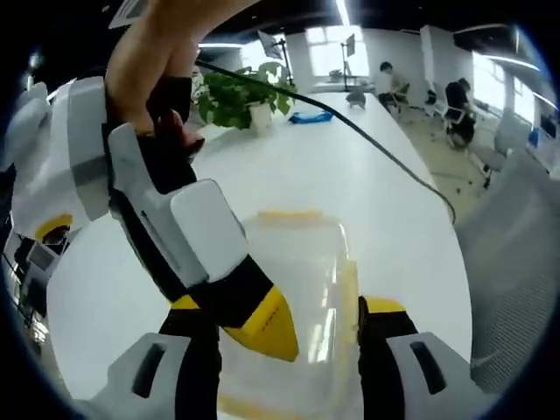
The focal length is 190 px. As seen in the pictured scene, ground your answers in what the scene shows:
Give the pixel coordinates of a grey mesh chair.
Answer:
(513, 237)

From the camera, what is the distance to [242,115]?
583mm

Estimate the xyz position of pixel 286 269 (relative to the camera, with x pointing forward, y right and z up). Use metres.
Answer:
(0.211, 0.001, -0.070)

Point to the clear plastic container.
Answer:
(303, 281)

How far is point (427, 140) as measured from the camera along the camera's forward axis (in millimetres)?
2180

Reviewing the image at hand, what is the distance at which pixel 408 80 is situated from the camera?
8.938ft

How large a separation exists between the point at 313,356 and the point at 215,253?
15.0 centimetres

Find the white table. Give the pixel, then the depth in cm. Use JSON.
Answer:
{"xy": [350, 166], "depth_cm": 37.2}

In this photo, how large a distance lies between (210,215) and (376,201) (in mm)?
278

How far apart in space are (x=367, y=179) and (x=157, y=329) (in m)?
0.42

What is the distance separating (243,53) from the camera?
384.7 cm

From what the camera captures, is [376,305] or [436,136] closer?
[376,305]

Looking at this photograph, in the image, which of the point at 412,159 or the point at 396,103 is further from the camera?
the point at 396,103

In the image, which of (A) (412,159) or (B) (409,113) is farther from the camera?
(B) (409,113)

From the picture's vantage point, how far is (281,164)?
1.411 ft

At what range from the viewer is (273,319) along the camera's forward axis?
7.8 cm

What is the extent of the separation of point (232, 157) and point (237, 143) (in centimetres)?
13.9

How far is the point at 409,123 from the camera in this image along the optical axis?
2803 millimetres

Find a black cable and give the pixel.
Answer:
(386, 154)

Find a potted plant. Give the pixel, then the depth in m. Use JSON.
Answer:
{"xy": [236, 92], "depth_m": 0.498}

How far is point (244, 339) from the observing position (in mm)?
69

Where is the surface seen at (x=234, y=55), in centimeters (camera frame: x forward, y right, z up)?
(388.4, -148.7, 452.7)
